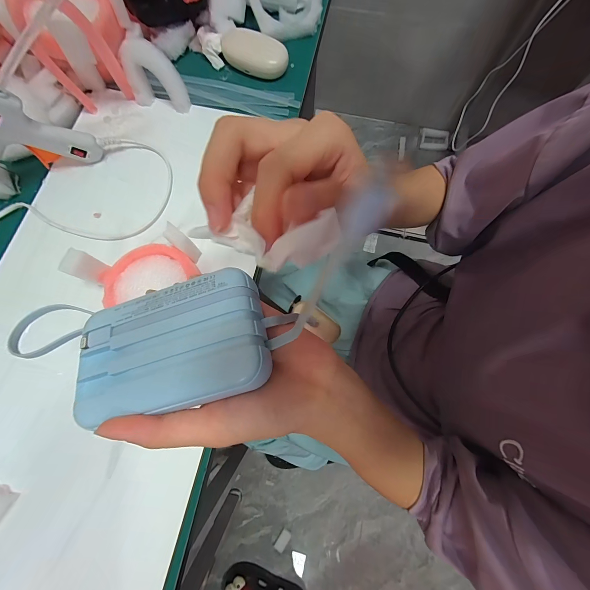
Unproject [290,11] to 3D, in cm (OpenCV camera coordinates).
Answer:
(-0.7, -43.6, 40.9)

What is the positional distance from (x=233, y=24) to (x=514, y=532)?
2.133 ft

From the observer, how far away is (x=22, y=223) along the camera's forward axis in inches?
12.68

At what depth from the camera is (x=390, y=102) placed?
1050 millimetres

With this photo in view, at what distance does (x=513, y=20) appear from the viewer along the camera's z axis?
0.804 m

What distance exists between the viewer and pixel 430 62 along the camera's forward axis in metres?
0.911

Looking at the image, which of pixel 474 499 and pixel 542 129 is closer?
pixel 474 499

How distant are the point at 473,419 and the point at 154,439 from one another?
252 mm

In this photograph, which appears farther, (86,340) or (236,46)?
(236,46)

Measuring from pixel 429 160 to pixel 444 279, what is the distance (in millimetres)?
1070

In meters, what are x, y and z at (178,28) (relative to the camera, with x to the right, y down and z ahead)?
(-0.171, -0.389, 0.388)

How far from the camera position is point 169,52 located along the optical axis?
0.390 metres

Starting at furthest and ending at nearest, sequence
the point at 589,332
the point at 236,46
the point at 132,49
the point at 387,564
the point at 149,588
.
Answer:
the point at 387,564 → the point at 236,46 → the point at 132,49 → the point at 149,588 → the point at 589,332

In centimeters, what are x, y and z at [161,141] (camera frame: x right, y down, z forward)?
(-17.8, -20.6, 35.5)

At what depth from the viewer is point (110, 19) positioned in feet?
1.085

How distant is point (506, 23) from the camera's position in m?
0.813

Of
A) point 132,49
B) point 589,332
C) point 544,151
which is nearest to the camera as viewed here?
point 589,332

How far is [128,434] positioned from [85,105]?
0.454 metres

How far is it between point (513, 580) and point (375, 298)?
328 mm

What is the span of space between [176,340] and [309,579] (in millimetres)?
1147

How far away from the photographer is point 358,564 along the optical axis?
0.870 metres

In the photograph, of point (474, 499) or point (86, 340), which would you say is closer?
point (86, 340)

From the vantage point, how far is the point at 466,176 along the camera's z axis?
10.32 inches
